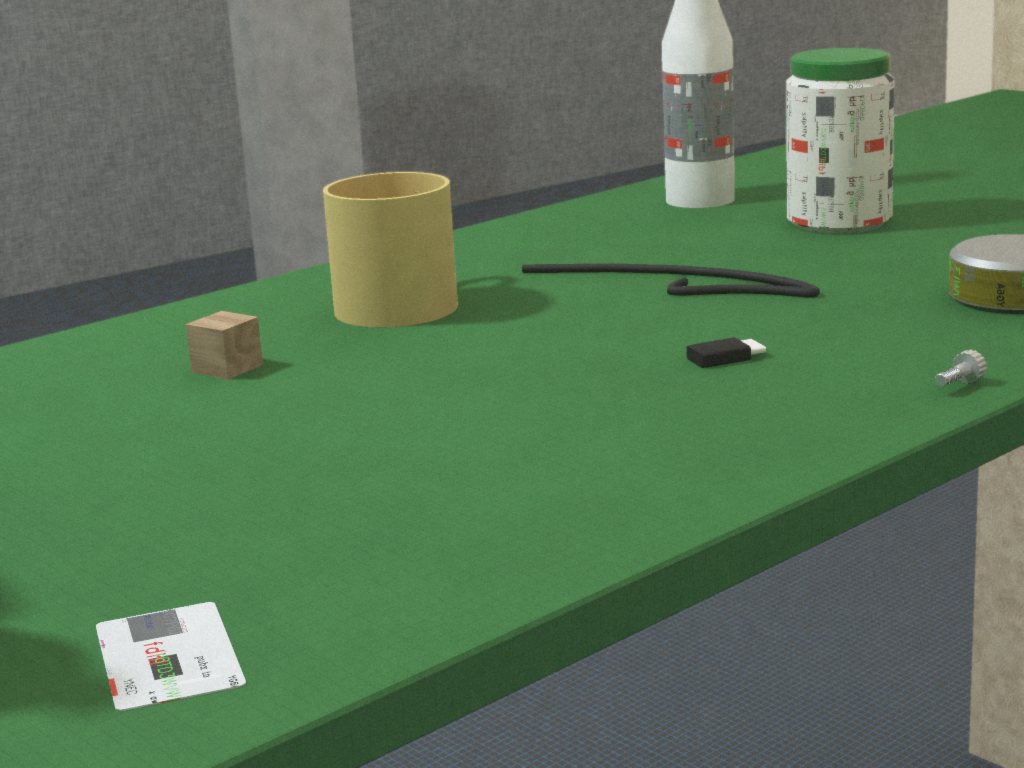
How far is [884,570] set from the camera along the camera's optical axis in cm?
277.2

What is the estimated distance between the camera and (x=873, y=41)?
629.0 cm

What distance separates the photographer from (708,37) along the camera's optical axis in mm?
1447

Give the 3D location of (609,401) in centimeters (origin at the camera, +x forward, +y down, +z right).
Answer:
(103.3, 1.0, 5.8)

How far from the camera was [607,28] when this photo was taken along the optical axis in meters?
5.601

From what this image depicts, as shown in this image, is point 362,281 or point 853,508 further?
point 362,281

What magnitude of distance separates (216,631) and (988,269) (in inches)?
24.15

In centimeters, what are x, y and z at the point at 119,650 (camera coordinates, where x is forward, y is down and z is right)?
(75.8, 11.7, -17.2)

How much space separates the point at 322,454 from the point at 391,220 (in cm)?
25.6

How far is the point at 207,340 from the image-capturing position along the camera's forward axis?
1113 millimetres

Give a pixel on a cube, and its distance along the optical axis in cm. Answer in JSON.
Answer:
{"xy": [224, 344], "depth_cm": 110.6}

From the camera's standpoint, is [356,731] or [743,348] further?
[743,348]

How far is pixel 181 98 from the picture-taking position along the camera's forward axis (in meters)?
4.828

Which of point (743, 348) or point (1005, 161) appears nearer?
point (743, 348)

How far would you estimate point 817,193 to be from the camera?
1.370 metres

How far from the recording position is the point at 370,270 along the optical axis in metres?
1.193

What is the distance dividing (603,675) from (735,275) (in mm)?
1326

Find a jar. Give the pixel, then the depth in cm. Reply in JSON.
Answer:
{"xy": [840, 140], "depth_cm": 135.0}

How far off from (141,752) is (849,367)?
1.801 feet
